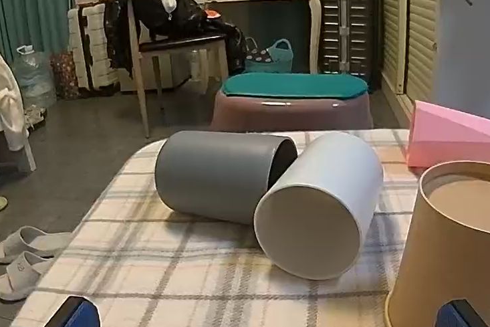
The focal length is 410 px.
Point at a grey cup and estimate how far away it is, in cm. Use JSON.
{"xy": [216, 175], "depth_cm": 30.0}
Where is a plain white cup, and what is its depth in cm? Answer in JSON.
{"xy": [313, 221], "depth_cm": 24.7}
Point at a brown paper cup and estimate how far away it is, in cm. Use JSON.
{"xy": [480, 221], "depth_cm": 17.5}
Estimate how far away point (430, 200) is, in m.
0.194
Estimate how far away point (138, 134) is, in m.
1.958
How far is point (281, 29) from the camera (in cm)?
242.7
